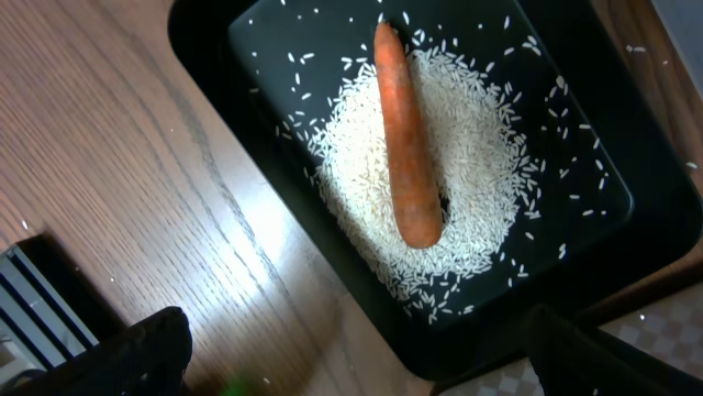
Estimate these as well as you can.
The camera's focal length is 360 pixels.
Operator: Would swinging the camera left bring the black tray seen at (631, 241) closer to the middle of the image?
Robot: No
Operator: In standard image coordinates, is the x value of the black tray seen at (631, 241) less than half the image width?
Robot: No
